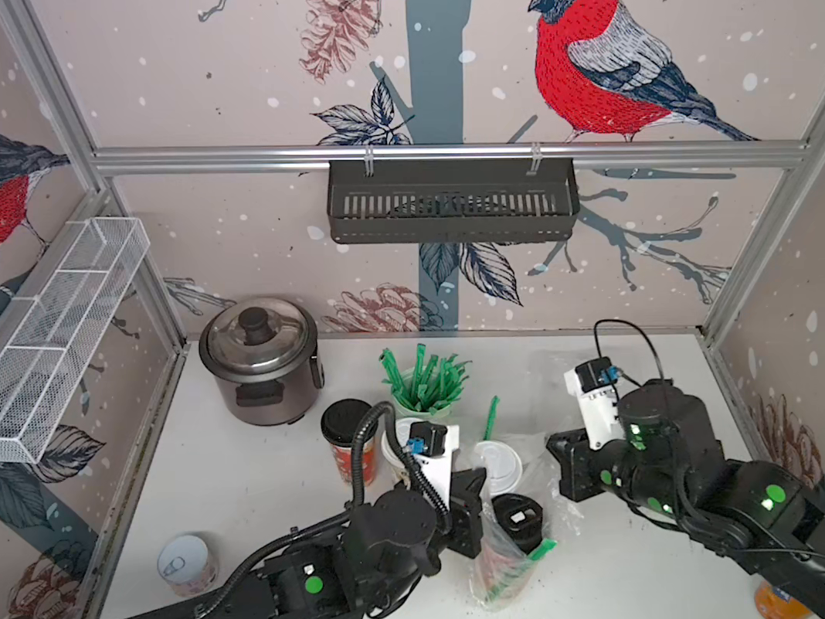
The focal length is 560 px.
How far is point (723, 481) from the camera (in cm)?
50.4
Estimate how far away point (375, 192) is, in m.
0.961
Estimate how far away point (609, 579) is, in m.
0.884
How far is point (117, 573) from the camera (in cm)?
90.8
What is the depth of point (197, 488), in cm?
101.1
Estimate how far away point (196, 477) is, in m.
1.025
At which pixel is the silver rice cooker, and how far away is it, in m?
(263, 363), 0.939 m
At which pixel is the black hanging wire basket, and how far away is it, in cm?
(463, 200), 108.1 cm
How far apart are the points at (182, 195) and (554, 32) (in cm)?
68.3
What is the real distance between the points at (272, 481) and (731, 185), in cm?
97.9
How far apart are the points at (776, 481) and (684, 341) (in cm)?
84.5
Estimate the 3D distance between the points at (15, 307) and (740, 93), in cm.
113.2
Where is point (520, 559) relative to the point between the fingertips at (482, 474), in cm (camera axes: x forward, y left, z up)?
-0.7, -4.4, -9.9
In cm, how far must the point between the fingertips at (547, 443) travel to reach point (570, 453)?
11.1
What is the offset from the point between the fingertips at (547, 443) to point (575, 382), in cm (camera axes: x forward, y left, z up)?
-8.9, -1.0, 7.6
